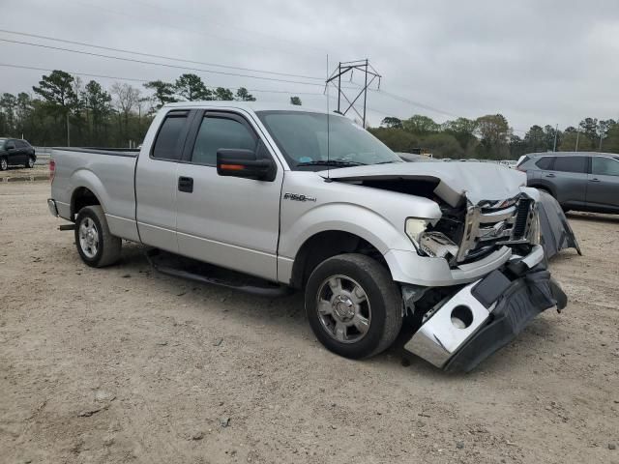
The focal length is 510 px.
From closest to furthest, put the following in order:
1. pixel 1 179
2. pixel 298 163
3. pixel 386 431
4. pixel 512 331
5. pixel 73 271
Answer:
pixel 386 431 → pixel 512 331 → pixel 298 163 → pixel 73 271 → pixel 1 179

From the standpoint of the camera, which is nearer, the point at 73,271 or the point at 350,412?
the point at 350,412

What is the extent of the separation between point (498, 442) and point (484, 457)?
0.64 feet

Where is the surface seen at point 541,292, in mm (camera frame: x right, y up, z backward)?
(1761, -460, -3850)

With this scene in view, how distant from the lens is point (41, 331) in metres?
4.17

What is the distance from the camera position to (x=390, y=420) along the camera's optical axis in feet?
9.82

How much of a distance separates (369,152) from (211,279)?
1910 millimetres

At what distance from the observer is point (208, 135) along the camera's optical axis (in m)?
4.81

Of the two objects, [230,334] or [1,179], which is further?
[1,179]

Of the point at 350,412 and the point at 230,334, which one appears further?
the point at 230,334

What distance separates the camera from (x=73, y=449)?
2.65 meters

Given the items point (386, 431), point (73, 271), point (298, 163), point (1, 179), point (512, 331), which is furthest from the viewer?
point (1, 179)

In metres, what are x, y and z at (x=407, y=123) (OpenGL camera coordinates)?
(15.02, 16.65, -77.50)

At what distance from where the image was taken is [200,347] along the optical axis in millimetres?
3959

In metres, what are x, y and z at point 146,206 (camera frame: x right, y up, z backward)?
(-1.68, 0.26, -5.21)

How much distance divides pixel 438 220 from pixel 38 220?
855cm

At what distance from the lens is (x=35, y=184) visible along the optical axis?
61.1ft

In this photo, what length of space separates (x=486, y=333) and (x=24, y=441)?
2.78 metres

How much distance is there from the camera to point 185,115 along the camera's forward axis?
5.10 m

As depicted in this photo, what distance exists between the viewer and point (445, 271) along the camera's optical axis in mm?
3369

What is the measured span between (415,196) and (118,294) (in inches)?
131

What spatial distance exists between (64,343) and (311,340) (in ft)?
6.36

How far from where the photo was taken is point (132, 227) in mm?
5430
